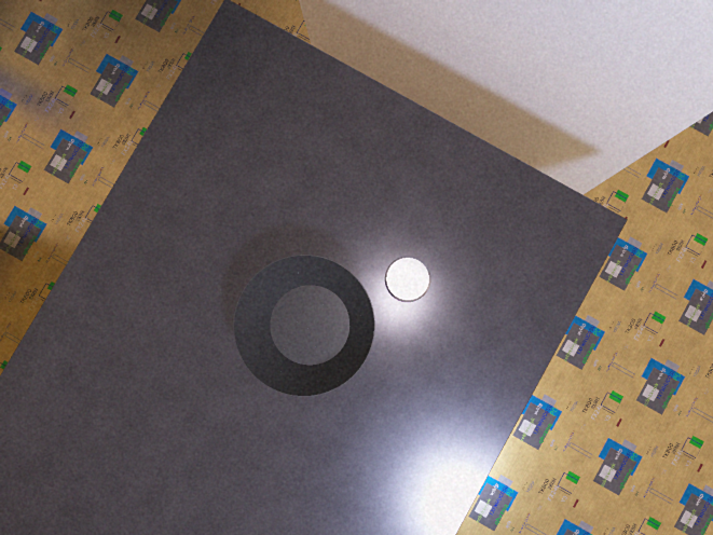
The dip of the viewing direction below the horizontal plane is 84 degrees.
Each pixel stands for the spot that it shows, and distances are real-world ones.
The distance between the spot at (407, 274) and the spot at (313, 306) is 186 mm.
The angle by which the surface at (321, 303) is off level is 0 degrees.
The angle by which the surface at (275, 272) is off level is 57 degrees.
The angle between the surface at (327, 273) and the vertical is 35 degrees.
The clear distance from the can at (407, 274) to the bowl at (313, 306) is 54 mm.
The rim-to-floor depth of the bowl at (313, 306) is 70 mm.
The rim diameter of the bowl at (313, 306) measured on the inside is 244 mm.
